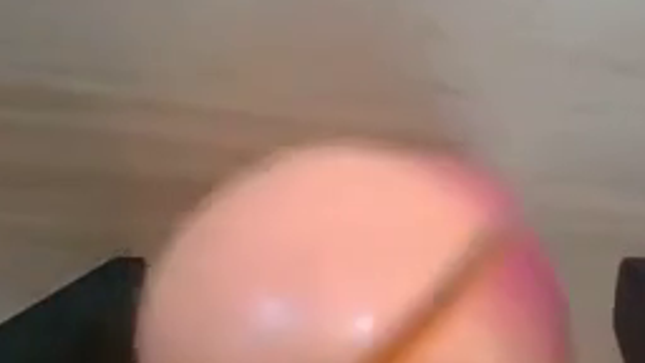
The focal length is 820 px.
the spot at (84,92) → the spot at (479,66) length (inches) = 2
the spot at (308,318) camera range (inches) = 4
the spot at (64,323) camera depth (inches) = 3
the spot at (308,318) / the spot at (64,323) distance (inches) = 1
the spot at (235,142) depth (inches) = 4
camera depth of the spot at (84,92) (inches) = 4
